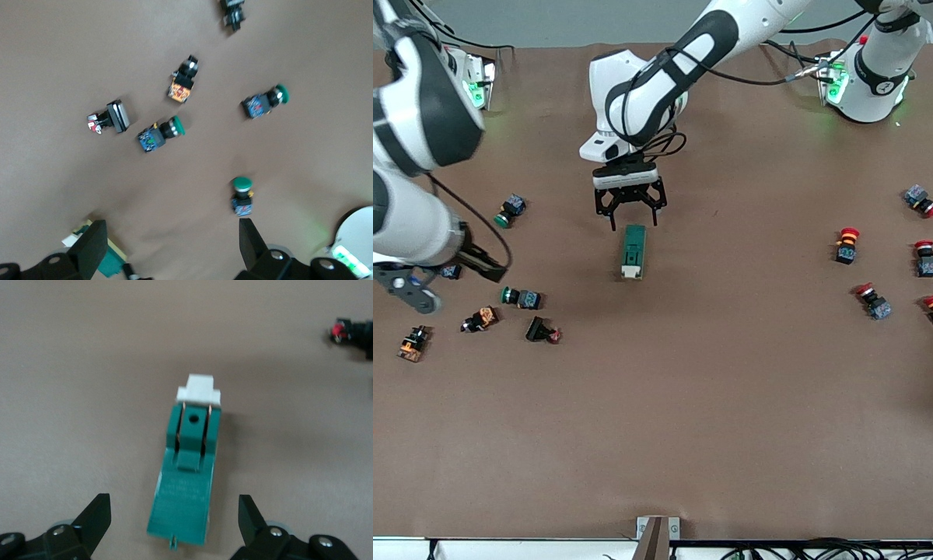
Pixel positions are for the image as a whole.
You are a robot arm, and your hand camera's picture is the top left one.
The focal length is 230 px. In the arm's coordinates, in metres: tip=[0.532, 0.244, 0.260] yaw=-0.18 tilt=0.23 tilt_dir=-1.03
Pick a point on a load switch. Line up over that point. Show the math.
Load switch: pixel (110, 265)
Spot straight below the gripper: (159, 137)
Offset right in the picture ≈ -0.106 m
Offset up in the picture ≈ -0.253 m
Picture right, in the arm's axes = (cos(yaw), sin(yaw)) = (cos(-0.18), sin(-0.18)) = (0.984, -0.179)
Picture up, in the arm's axes = (-sin(yaw), cos(yaw)) = (0.179, 0.984)
Move = offset right × picture right + offset up × picture up = -0.106 × (0.984, -0.179) + (-0.253) × (0.179, 0.984) = (-0.150, -0.230) m
Target = tip + move = (0.532, 0.244) + (-0.150, -0.230) = (0.382, 0.014) m
Distance to move = √((-0.150)² + (-0.230)²) = 0.275 m
Lined up already (within 0.02 m)? 0.275 ≥ 0.02, so no
